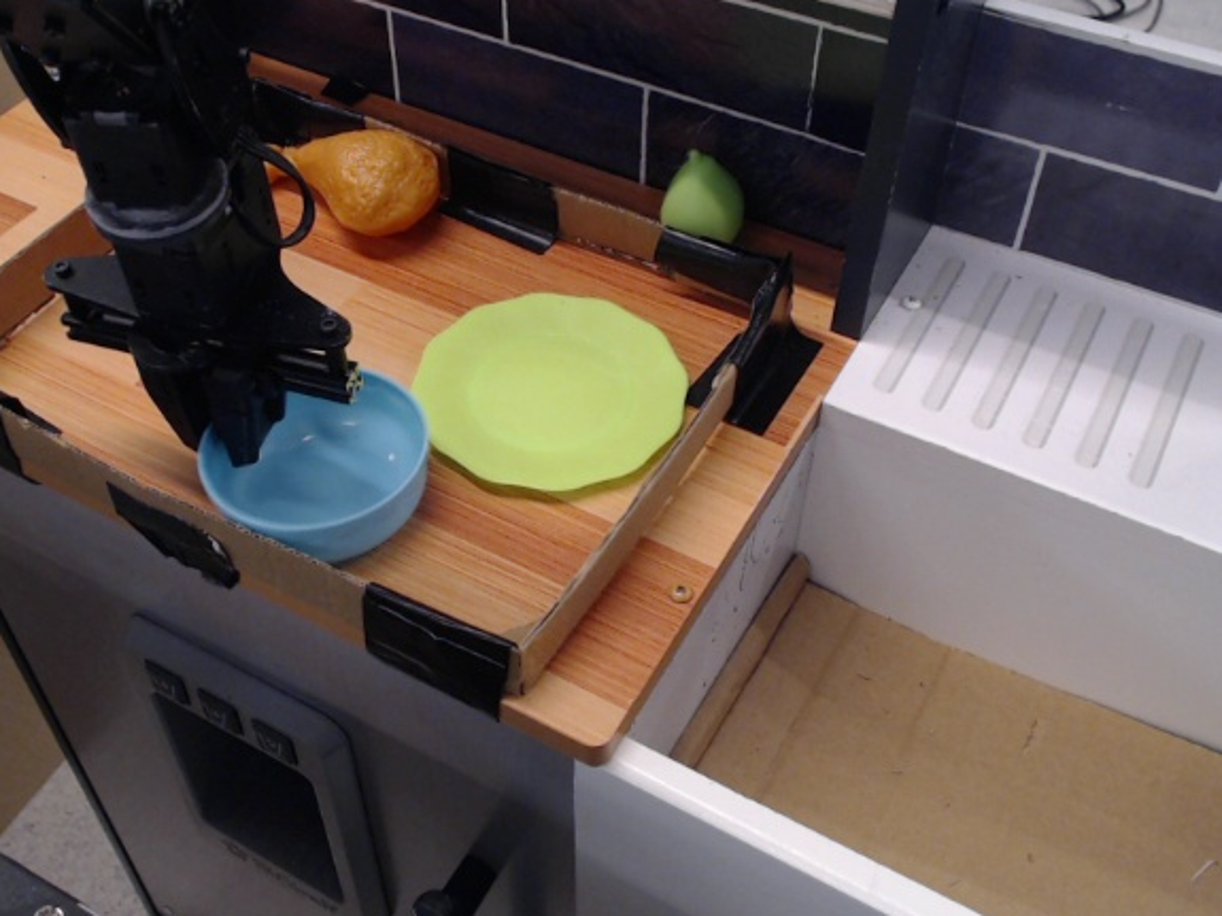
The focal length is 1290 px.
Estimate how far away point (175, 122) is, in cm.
33.8
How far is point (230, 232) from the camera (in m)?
0.382
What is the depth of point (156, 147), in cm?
33.7
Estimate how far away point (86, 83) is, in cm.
34.0
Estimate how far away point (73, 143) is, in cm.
34.1
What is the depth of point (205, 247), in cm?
36.9
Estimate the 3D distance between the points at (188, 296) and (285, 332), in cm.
3.0
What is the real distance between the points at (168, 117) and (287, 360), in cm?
9.5
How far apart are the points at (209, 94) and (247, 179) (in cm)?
4.8
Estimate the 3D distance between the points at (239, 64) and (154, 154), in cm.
4.0
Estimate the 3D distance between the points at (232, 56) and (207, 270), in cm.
6.1
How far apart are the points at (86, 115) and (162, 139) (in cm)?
2.0
